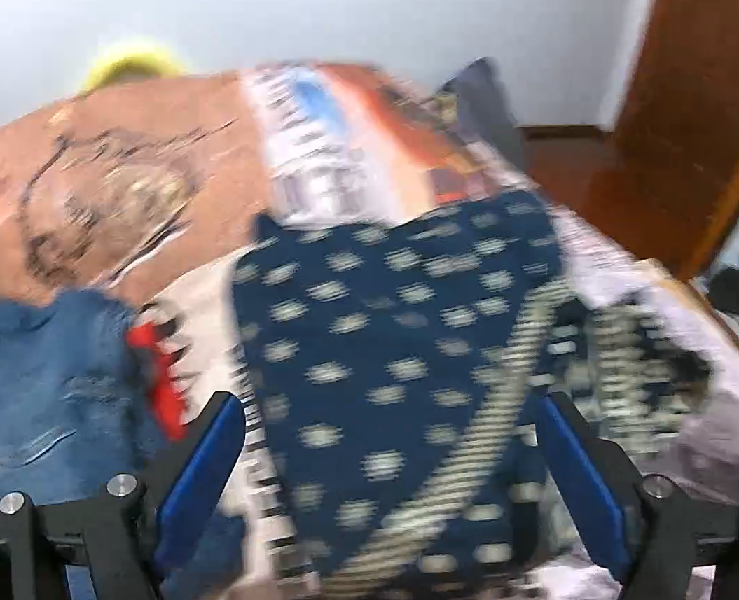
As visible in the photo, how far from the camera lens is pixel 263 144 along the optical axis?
0.460 m

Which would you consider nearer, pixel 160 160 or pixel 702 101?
pixel 160 160

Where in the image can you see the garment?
(390, 379)

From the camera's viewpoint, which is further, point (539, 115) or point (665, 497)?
point (539, 115)

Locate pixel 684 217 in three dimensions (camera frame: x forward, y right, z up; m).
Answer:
(1.474, 1.358, 0.347)

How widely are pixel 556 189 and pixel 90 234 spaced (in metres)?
1.540

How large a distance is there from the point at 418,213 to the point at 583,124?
1883mm

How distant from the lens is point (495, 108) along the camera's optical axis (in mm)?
1318

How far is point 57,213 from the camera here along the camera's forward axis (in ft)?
1.159

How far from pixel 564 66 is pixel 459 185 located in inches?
60.97

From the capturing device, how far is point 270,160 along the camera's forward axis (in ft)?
1.426

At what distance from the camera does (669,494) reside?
0.064m

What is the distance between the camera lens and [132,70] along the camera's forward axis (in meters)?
0.966

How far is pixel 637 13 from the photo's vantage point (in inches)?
55.30

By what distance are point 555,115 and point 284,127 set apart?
171.9cm

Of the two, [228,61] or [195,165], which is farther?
[228,61]

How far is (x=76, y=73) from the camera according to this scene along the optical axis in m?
0.901

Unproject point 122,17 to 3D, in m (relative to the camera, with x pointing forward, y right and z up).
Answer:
(0.857, -0.702, 0.770)
